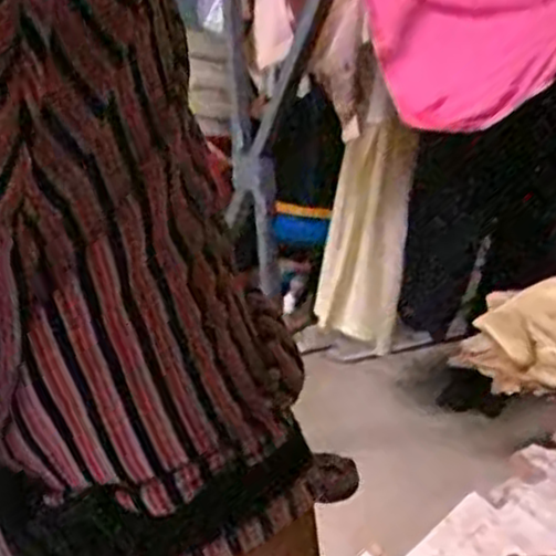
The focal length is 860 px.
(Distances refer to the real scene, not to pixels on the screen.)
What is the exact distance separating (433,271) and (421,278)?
0.131 feet

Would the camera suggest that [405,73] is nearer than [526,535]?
No

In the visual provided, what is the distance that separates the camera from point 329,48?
1421 millimetres

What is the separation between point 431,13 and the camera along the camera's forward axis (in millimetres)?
1204

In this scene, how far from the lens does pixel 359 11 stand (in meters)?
1.331

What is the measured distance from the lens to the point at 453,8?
1168 mm

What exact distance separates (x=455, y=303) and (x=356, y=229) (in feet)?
0.918

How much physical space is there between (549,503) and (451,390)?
583 mm

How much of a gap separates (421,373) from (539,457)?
56.5 cm

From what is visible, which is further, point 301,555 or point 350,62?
point 350,62

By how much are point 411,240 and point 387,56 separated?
461 millimetres

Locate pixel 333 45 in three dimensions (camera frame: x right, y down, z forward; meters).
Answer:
(0.091, -0.380, 1.416)

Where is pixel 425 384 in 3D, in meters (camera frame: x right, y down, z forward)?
(0.282, 0.204, 1.653)

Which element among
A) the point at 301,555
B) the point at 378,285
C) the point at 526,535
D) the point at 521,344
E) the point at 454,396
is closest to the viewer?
the point at 301,555

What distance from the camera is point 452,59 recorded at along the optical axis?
1.156 meters

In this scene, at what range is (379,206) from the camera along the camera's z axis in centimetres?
168.2

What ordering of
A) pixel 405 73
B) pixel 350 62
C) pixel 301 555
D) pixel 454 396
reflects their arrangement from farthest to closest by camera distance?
pixel 454 396 → pixel 350 62 → pixel 405 73 → pixel 301 555

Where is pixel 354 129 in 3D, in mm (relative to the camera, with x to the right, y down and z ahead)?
(130, -252, 1473)

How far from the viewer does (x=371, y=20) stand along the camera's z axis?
1.314 meters

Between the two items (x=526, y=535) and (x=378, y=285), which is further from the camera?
(x=378, y=285)

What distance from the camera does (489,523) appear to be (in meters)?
0.972

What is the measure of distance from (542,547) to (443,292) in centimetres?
67.5

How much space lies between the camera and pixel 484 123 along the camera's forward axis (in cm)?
110.2
